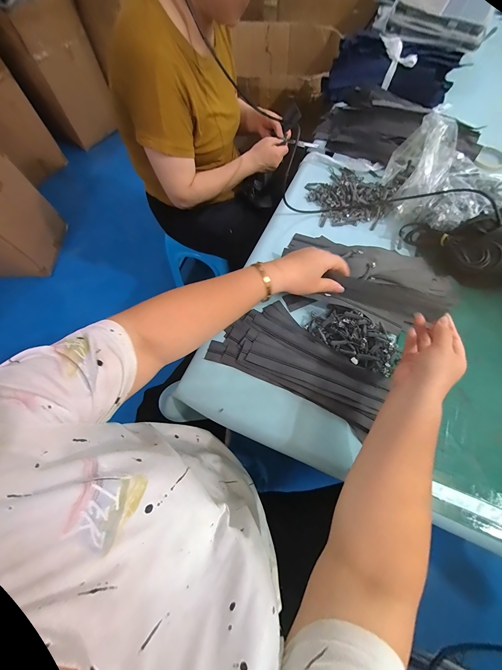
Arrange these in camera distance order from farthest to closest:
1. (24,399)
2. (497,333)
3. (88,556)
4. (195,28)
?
(195,28) > (497,333) > (24,399) > (88,556)

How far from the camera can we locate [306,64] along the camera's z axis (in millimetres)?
1247

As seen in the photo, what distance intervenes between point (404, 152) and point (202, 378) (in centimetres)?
72.0

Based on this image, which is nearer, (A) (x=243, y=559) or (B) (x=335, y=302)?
(A) (x=243, y=559)

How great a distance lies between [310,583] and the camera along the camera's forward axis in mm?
273

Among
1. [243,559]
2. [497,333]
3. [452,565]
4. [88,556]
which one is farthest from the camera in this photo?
[452,565]

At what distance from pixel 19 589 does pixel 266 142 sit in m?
0.843

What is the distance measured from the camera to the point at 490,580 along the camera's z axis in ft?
2.848

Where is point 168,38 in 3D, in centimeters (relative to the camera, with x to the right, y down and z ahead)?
(-15.7, -56.4, 48.3)

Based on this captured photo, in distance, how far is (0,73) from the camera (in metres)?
1.391

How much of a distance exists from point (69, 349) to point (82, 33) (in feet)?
8.832

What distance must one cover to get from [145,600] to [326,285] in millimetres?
395

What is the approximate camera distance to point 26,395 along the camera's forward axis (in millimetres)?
201

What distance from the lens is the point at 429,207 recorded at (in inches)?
20.79

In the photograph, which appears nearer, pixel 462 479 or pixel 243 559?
pixel 243 559

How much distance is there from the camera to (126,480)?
21.7 cm

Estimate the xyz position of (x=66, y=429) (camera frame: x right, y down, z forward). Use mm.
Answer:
(-157, 81, 216)

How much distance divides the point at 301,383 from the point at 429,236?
1.377ft

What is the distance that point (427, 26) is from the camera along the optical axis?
817 mm

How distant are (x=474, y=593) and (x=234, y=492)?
1.093 meters

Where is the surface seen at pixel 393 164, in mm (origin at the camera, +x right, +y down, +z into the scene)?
(354, -423, 629)

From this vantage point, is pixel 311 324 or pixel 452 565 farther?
pixel 452 565

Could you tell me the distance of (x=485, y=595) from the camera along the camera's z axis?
852 mm
